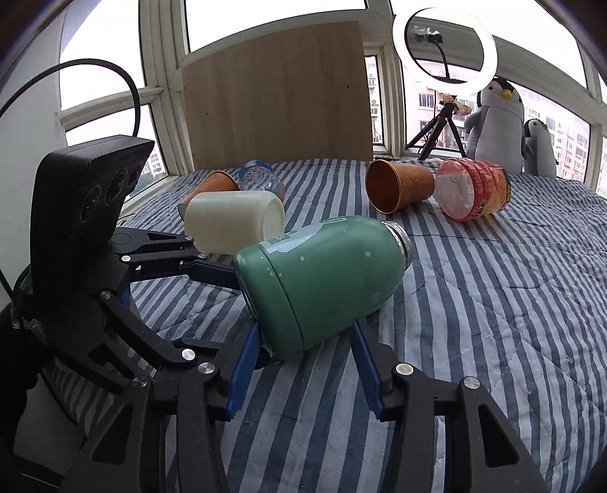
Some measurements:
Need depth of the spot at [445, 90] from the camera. 14.1 inches
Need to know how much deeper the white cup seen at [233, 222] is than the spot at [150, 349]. 5.2 inches
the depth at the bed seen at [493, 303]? 6.1 inches
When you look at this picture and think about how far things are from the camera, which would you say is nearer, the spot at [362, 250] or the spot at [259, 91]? The spot at [362, 250]
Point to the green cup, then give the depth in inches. [323, 281], 5.0 inches
